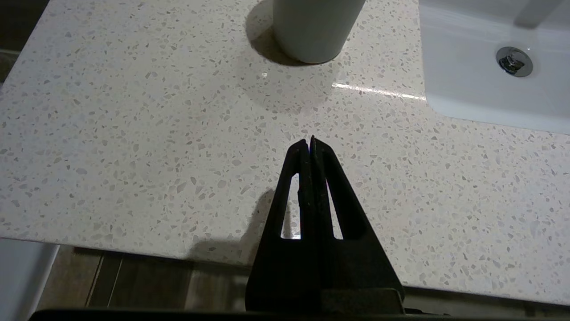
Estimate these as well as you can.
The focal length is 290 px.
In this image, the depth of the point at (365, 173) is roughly 209mm.
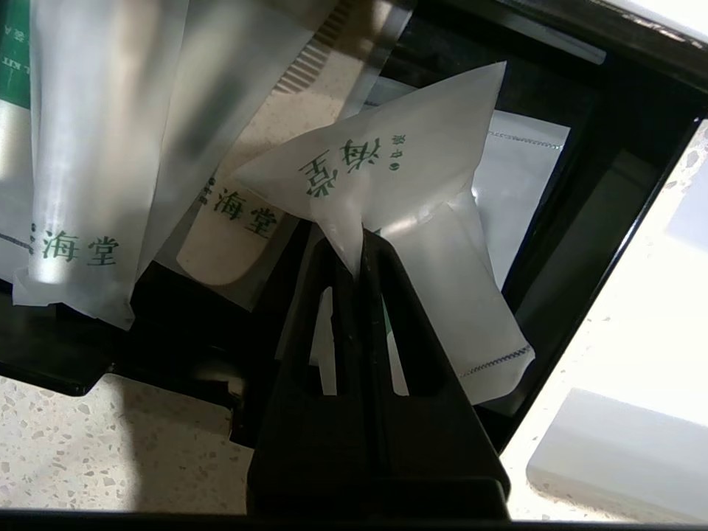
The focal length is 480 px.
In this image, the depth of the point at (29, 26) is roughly 116mm.
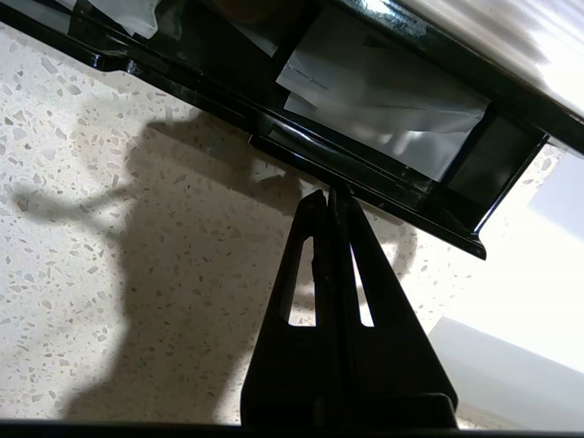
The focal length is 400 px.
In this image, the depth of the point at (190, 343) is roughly 209mm.
